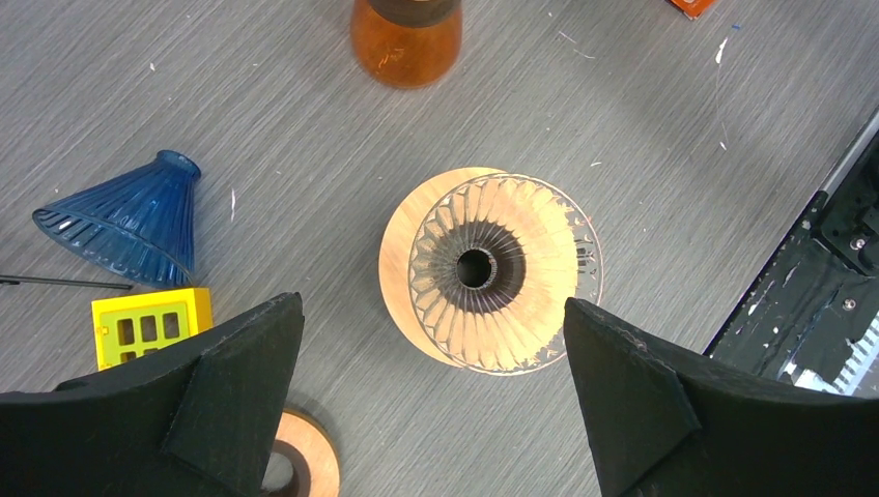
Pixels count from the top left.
Q: What is the Euclidean distance from the gripper fingertips to the blue ribbed cone near [120, 223], in mm? Just the number.
A: 214
